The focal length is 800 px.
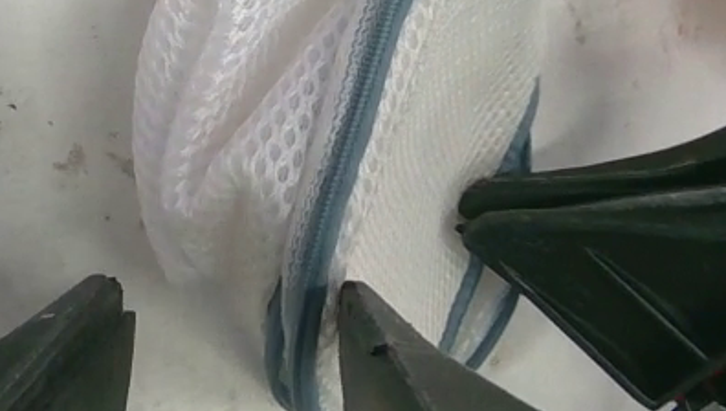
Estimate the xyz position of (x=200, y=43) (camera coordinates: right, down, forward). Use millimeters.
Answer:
(-34, -34, 164)

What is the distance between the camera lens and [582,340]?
26.5cm

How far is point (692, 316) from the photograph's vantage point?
25.2cm

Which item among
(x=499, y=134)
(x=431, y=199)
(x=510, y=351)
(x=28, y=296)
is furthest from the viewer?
(x=510, y=351)

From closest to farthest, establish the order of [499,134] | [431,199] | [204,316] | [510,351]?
[204,316] < [431,199] < [499,134] < [510,351]

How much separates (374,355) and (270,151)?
0.206 feet

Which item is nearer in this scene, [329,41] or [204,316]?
[329,41]

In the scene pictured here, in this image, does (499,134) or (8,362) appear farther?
(499,134)

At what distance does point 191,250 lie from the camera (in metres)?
0.17

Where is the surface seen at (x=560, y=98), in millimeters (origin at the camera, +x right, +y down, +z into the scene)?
(81, -45, 347)

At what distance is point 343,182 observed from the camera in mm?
155

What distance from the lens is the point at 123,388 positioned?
0.450 ft

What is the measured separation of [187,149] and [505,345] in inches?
8.45

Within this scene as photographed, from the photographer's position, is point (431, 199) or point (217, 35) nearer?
point (217, 35)

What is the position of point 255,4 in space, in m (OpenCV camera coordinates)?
(-0.023, -0.042, 0.165)

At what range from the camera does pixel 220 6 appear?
16.1cm

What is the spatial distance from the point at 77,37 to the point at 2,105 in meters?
0.03

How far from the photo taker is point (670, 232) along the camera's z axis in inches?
9.60

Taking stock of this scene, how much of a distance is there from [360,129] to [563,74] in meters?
0.21

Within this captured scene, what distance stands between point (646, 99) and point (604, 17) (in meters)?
0.06

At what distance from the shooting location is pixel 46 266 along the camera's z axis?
0.595ft

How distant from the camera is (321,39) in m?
0.16

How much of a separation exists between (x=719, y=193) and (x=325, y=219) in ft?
0.48
